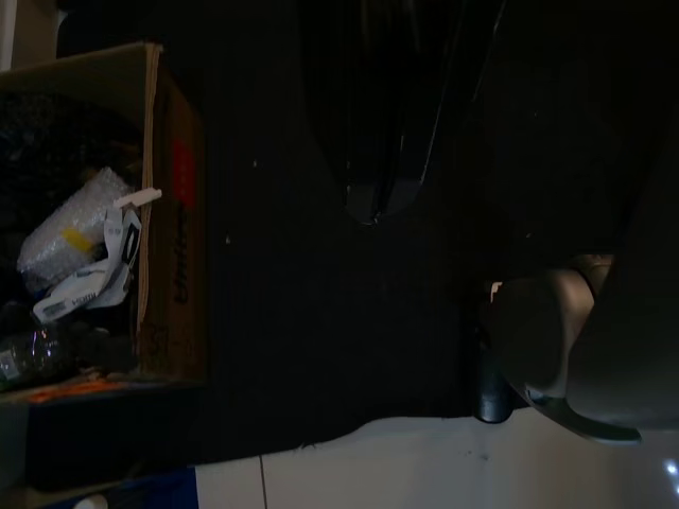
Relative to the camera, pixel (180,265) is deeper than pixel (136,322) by 8.9 centimeters.
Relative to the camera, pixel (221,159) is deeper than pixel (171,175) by 10.5 centimeters.
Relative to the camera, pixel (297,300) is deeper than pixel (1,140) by 12.6 centimeters.
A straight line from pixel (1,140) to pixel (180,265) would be 17.2 centimeters long.
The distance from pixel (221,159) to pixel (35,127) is 17.9 centimeters.
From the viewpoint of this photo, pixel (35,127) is 34.4 centimeters away.
